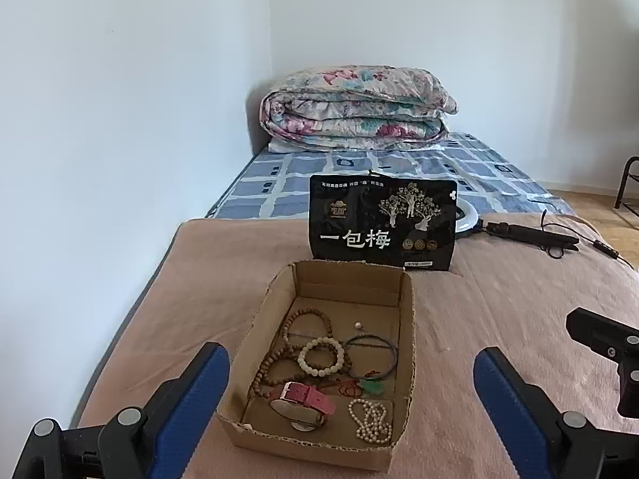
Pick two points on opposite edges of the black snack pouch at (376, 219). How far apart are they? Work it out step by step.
Physical size ≈ 23.4 cm
Opposite edges: (309, 214), (455, 226)
Apparent size = sqrt((455 - 309)^2 + (226 - 214)^2) = 146 px
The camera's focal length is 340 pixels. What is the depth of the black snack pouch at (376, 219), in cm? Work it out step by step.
Distance from the camera = focal length * physical size / apparent size = 340 * 23.4 / 146 = 54.5 cm
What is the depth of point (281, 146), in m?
1.206
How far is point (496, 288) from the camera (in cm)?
50.9
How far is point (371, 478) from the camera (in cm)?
26.6
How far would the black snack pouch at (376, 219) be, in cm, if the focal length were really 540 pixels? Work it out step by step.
Distance from the camera = focal length * physical size / apparent size = 540 * 23.4 / 146 = 86.5 cm
